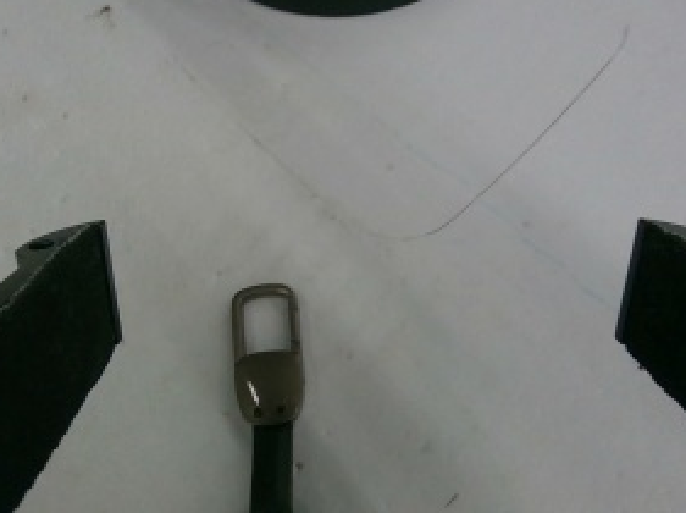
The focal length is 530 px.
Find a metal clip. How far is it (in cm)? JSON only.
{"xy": [269, 372], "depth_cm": 15.7}
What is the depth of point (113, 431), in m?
0.163
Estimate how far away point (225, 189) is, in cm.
18.9
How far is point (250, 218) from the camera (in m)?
0.185
